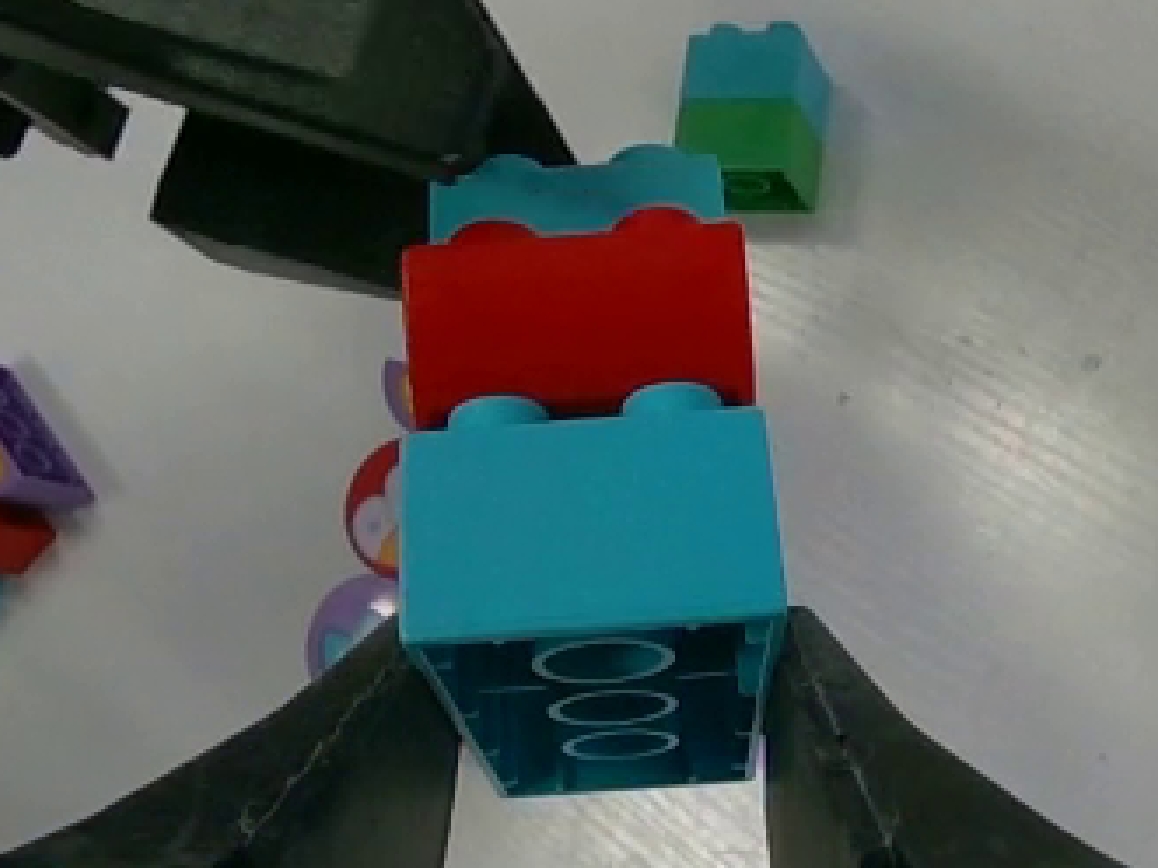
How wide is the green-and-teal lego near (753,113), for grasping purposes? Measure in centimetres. 4.2 cm
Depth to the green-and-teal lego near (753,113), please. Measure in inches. 13.9 in
